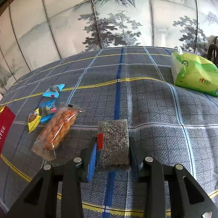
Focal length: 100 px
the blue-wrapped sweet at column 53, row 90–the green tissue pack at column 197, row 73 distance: 317mm
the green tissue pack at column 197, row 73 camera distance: 139mm
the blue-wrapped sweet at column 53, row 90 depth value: 219mm
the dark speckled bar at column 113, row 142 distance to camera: 101mm
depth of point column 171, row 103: 147mm
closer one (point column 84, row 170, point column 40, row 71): point column 84, row 170
